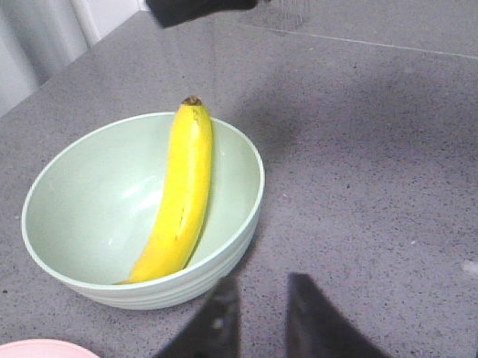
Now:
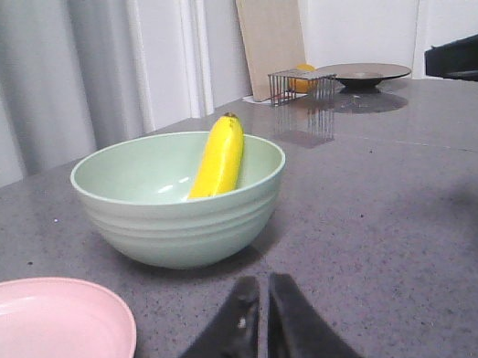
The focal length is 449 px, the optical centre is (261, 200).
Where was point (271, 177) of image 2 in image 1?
[253, 220]
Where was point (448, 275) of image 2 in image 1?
[437, 277]
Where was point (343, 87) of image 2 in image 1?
out of view
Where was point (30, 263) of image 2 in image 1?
[5, 291]
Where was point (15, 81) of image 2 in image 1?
out of view
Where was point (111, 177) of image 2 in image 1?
[66, 194]
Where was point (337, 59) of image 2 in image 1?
out of view
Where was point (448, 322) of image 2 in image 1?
[436, 349]
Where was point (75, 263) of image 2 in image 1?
[50, 292]
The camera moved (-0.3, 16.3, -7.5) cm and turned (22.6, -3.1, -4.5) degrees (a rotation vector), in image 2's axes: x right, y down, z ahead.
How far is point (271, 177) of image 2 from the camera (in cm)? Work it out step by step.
In image 1: (253, 220)
Lens distortion: small
Corrected for the turn = (253, 220) rotated by (-22.6, 3.1, 4.5) degrees = (269, 411)
Disparity in y = 411 - 177 = 234 px
Pixels from centre = 411 - 200 = 211 px
Depth = (focal length · move down - pixels from centre · move ahead) / disparity = (449 · 16.3 - 211 · (-7.5)) / 234 = (7318.7 - (-1582.5)) / 234 = 8901.2 / 234 = 38.0 cm
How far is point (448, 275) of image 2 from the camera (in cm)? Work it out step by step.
In image 1: (437, 277)
Lens distortion: small
Corrected for the turn = (437, 277) rotated by (-22.6, 3.1, 4.5) degrees = (484, 508)
Disparity in y = 508 - 275 = 233 px
Pixels from centre = 508 - 200 = 308 px
Depth = (focal length · move down - pixels from centre · move ahead) / disparity = (449 · 16.3 - 308 · (-7.5)) / 233 = (7318.7 - (-2310)) / 233 = 9628.7 / 233 = 41.3 cm
